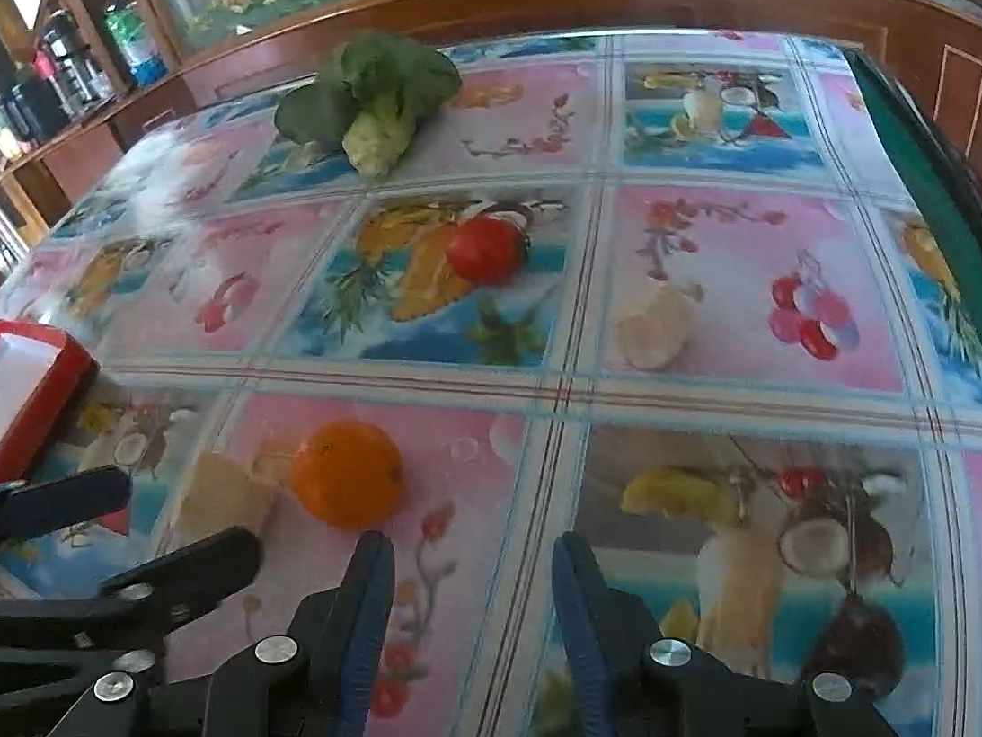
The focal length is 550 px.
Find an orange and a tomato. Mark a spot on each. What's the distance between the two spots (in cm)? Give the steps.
Orange: at (348, 474), depth ≈ 16.4 cm
Tomato: at (485, 249), depth ≈ 22.1 cm
Gap across the image ≈ 9.5 cm
Depth gap = 22.1 - 16.4 = 5.7 cm
Straight-line distance = sqrt(gap across the image^2 + depth gap^2) = sqrt(9.5^2 + 5.7^2) = 11.1 cm
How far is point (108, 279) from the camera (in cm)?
35.3
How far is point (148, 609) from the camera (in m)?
0.102
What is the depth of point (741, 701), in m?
0.062
